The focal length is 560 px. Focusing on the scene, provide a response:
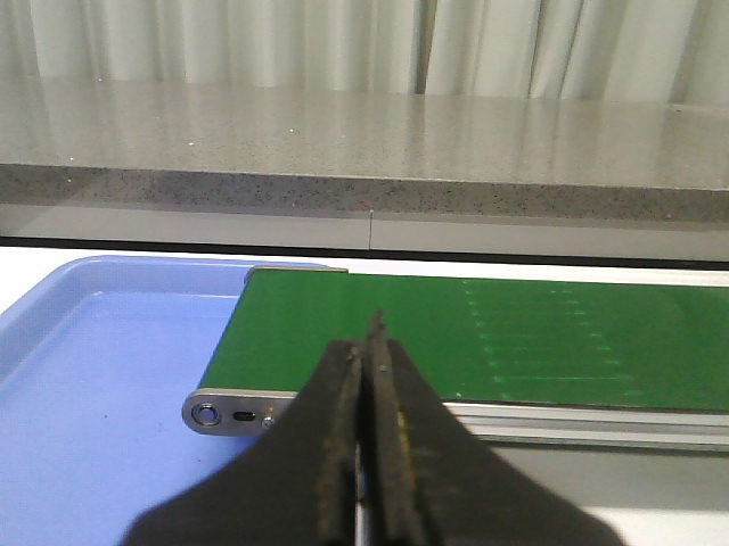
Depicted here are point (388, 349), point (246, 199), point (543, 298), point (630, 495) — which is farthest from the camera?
point (246, 199)

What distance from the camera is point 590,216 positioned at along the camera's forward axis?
1.995 ft

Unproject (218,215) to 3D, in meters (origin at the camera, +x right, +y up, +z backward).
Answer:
(-0.162, 0.035, -0.615)

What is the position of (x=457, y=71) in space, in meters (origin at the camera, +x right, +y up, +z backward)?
(0.185, 0.357, -1.132)

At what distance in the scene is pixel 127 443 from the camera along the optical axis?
0.354 m

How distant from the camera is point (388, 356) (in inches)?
4.16

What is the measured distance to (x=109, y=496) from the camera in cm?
31.7

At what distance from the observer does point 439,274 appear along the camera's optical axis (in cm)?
60.0

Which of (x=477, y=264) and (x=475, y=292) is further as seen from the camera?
(x=477, y=264)

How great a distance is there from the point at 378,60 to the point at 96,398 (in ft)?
2.950

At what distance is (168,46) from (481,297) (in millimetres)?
951

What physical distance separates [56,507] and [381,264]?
38.4 centimetres

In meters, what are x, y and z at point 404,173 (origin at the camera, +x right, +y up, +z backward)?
(0.043, 0.081, -0.606)

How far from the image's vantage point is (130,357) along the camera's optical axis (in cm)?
43.6

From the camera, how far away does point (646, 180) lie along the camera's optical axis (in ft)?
1.995

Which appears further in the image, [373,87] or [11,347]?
[373,87]

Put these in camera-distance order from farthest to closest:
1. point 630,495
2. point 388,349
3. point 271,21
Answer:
point 271,21
point 630,495
point 388,349

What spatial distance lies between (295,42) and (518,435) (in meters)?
0.972

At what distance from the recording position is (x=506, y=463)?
0.072 meters

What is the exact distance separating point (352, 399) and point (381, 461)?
16mm

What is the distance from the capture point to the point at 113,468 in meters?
0.336

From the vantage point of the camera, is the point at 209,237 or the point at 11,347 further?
the point at 209,237

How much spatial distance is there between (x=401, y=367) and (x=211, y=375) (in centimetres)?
23.6
